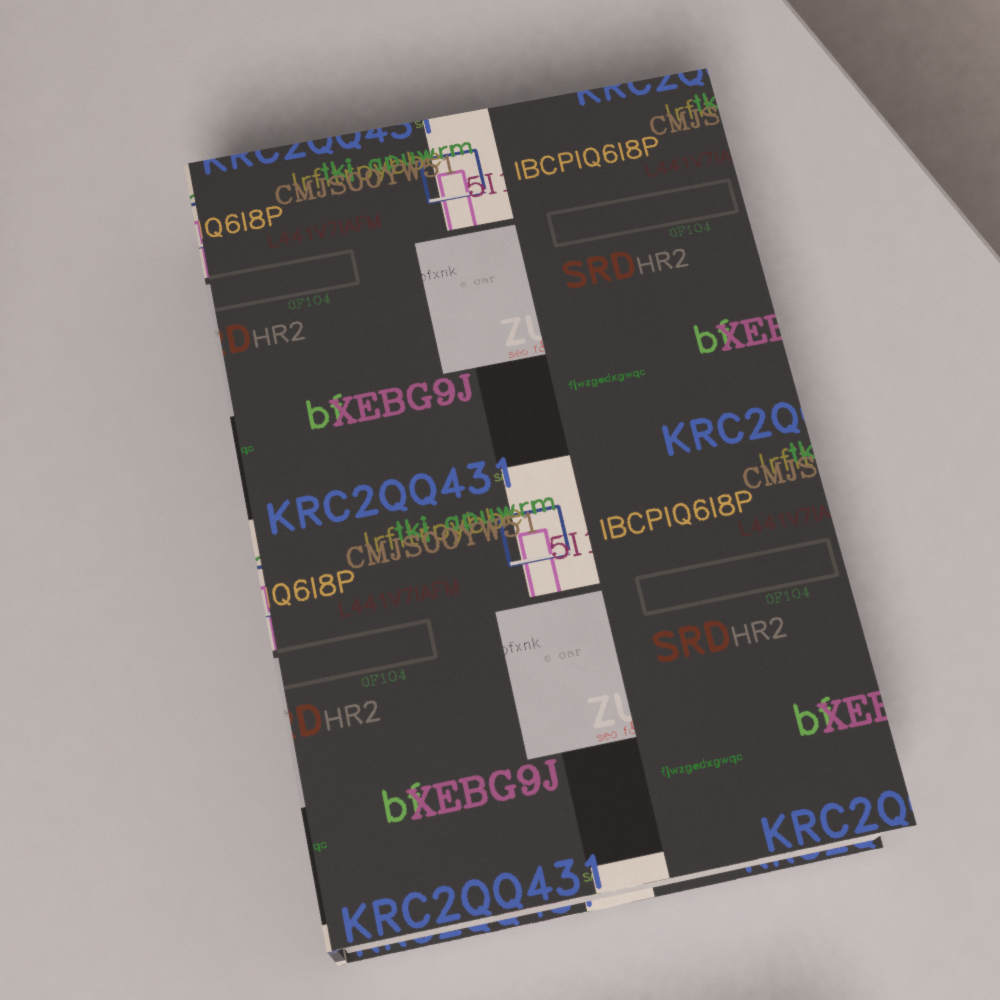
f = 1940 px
greater camera distance (the point at x=518, y=53, the book @ x=535, y=518) = the point at x=518, y=53
measured distance the point at x=879, y=799 to the book @ x=535, y=518 = 4 inches
the point at x=990, y=769 depth (from camera) = 17 inches
the point at x=718, y=848 depth value = 15 inches
the point at x=710, y=703 camera distance = 15 inches
the point at x=743, y=849 depth estimate = 15 inches
the point at x=550, y=823 camera depth = 15 inches
